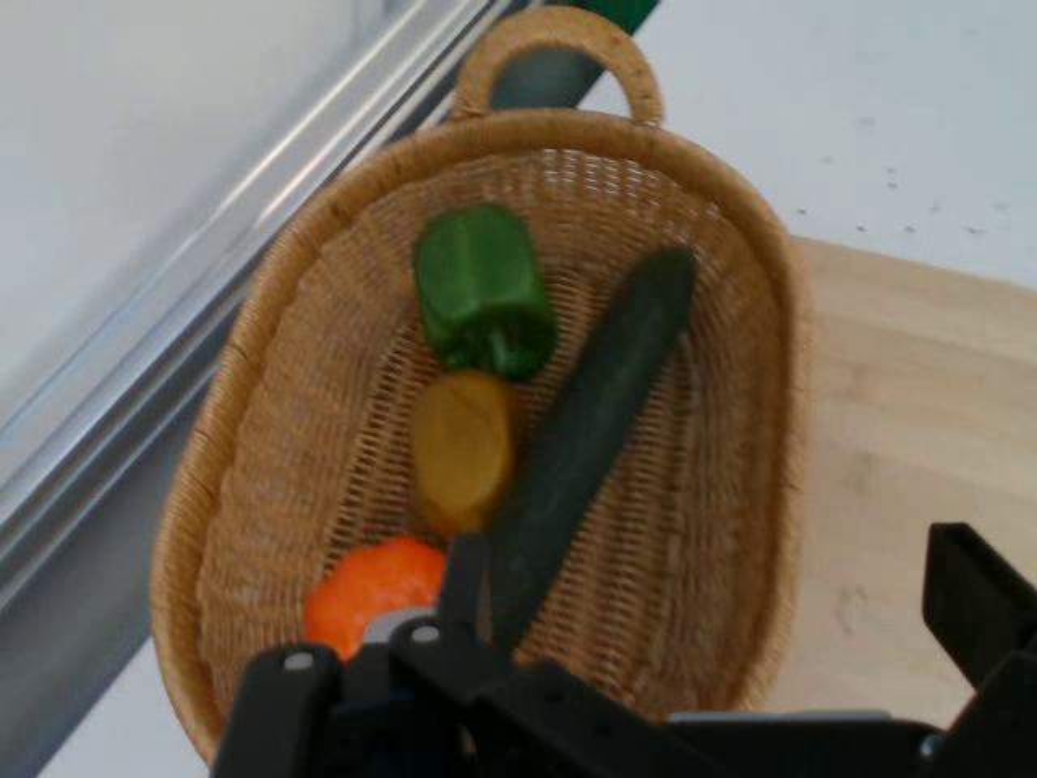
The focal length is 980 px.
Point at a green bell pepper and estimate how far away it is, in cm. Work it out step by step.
Location: (488, 315)
Edges: (467, 209), (500, 375)
Size in the image = sqrt((500 - 467)^2 + (375 - 209)^2) = 169 px
Actual size: about 8.5 cm
Depth = focal length * actual size / size in the image = 980 * 8.5 / 169 = 49.3 cm
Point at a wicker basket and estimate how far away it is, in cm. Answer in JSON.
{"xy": [668, 608], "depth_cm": 44.1}
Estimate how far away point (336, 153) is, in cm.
66.7
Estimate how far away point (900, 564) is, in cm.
45.2
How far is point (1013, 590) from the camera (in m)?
0.144
